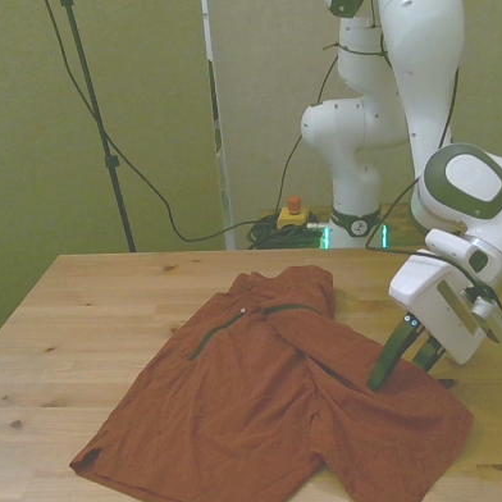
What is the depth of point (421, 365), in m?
0.643
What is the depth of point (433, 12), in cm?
63.2
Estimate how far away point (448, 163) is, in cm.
60.5
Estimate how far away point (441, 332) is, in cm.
61.6
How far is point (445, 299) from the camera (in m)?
0.591
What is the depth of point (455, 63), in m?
0.682
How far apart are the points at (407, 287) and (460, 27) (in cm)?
36.1
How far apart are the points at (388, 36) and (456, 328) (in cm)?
40.7
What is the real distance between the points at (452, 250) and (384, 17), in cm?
35.2
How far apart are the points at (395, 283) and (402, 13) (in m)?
0.362
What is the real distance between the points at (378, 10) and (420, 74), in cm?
18.6
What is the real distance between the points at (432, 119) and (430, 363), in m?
0.358
